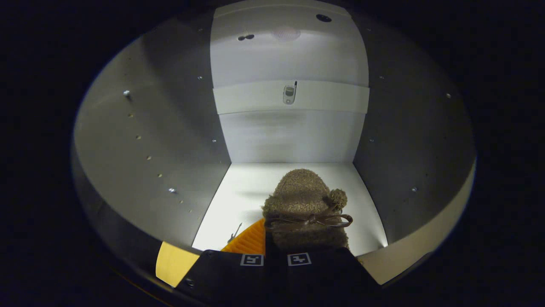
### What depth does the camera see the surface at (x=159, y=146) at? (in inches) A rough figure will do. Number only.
5

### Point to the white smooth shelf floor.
(x=247, y=192)

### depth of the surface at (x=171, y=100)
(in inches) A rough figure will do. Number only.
6

